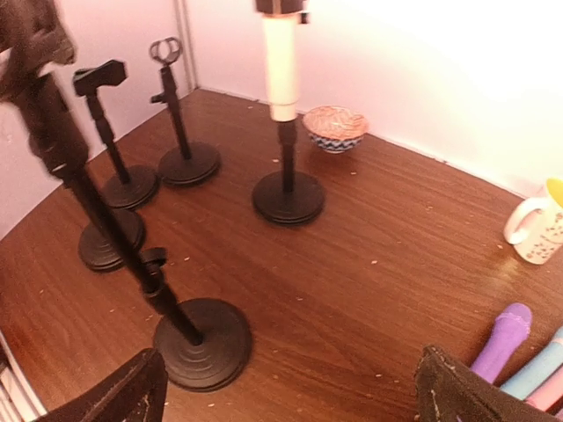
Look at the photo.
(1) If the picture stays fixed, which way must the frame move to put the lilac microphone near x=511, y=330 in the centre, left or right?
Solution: right
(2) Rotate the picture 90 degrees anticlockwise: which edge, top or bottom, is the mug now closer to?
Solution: top
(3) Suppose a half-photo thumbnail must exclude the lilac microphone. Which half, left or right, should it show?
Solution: left
